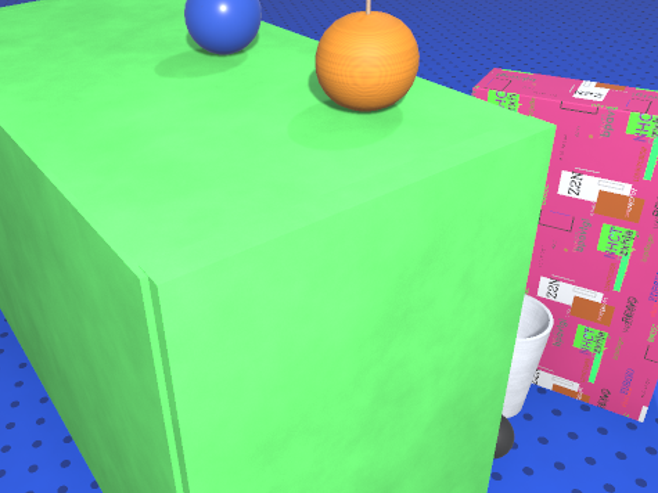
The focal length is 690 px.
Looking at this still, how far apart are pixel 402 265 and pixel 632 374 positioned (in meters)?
0.360

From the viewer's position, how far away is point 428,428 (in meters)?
0.460

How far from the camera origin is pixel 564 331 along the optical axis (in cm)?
63.9

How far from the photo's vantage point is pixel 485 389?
485mm

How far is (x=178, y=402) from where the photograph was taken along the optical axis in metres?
0.304

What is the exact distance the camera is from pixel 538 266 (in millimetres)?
619

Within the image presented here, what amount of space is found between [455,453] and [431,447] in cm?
3.4

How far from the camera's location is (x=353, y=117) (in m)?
0.409

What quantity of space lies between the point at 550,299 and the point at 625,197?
4.65 inches

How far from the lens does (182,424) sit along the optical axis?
1.023ft

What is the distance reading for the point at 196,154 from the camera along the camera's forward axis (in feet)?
1.207

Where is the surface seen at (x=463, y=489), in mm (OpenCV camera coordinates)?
(99, 182, 536)

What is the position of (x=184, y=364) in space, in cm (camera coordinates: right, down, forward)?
(-6.2, 5.1, 29.6)

